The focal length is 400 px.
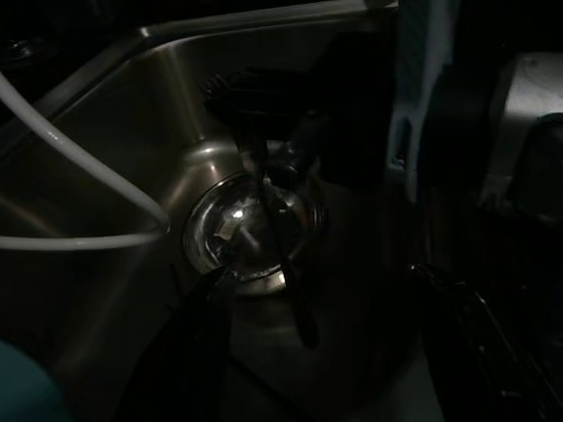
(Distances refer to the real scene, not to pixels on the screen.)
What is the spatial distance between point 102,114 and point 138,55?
0.367 feet

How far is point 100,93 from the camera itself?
1.551 feet

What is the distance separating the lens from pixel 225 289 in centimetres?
10.2

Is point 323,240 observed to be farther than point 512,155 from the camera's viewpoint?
Yes

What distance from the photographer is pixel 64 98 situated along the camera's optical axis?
17.28 inches

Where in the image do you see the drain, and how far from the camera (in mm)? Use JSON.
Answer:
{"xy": [234, 233], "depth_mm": 468}

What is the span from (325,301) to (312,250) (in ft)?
0.21

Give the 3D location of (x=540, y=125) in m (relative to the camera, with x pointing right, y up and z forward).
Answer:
(0.084, 0.028, 0.124)

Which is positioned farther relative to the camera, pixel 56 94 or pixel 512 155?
pixel 56 94

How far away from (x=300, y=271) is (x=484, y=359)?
0.38m

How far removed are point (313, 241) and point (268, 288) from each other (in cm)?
7.3

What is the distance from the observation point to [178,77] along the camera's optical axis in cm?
55.7

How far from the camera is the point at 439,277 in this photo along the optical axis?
0.09 m

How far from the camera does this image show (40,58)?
1.501ft

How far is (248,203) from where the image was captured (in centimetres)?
48.8

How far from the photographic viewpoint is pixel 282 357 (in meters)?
0.38

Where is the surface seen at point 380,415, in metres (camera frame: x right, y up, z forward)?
(0.034, -0.071, 0.133)
